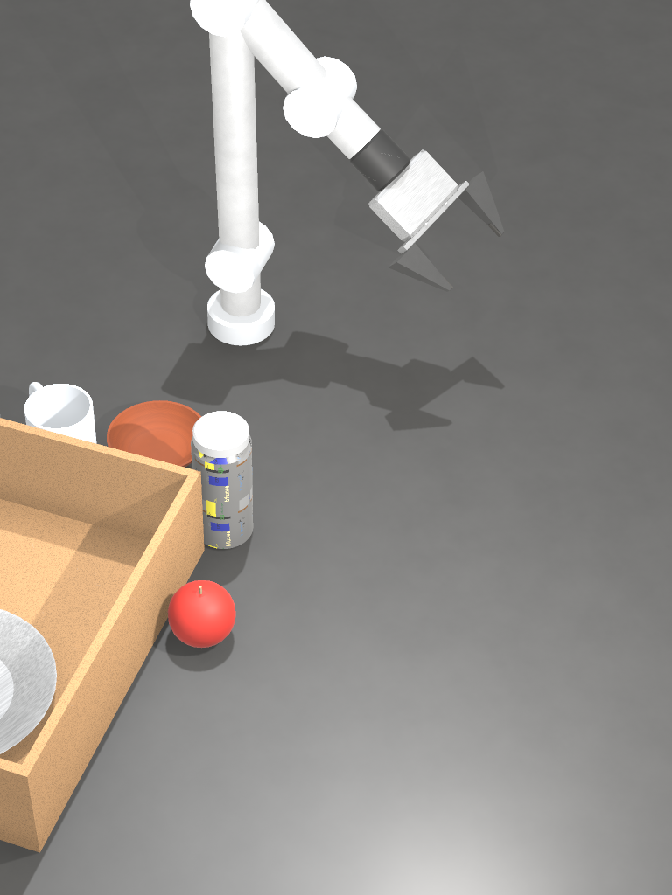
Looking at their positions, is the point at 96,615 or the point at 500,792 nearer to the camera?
the point at 500,792

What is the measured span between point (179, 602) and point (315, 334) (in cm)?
49.8

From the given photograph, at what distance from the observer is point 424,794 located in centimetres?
171.7

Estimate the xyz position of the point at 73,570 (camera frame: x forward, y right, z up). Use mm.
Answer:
(1905, -277, -130)

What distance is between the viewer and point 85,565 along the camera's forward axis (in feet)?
6.266

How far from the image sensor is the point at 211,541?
1922mm

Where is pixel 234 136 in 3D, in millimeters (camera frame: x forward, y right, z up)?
(1973, -111, 340)

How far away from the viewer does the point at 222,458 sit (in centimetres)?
183.7

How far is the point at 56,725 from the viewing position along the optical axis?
1619 millimetres

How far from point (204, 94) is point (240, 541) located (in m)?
0.865

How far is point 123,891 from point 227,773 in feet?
0.512

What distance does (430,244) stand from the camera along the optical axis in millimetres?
2317

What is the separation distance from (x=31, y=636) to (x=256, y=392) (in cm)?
44.4

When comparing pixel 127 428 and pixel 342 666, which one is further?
pixel 127 428

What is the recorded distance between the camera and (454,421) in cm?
208.3

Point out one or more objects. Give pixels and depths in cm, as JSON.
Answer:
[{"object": "jar", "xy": [224, 477], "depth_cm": 185.1}]

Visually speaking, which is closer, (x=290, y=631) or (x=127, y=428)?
(x=290, y=631)

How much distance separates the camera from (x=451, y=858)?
1.668 meters
